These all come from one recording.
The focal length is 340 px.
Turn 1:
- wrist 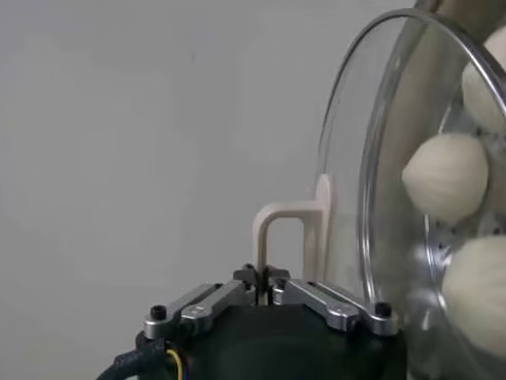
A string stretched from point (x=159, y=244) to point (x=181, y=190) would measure 4.1 inches.
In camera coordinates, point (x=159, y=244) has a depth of 23.4 inches.
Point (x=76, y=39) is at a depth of 21.7 inches.
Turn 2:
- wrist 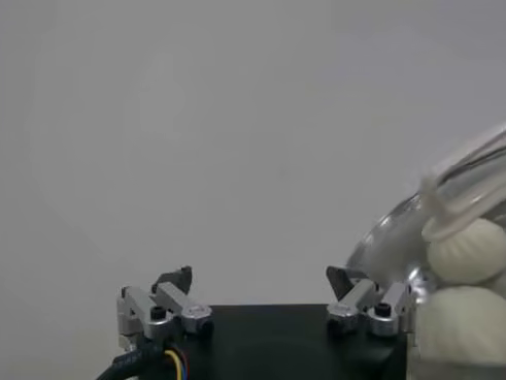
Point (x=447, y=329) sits 10.1 inches from the camera.
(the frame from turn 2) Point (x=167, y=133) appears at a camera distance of 23.6 inches.
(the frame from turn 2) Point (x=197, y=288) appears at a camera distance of 24.5 inches.
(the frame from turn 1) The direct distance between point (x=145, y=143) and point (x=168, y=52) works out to 6.0 inches.
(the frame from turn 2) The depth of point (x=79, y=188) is 23.7 inches.
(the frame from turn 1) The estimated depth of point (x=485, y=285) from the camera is 8.6 inches.
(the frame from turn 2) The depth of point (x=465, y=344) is 9.6 inches.
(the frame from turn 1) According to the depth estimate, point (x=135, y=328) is 24.1 inches from the camera.
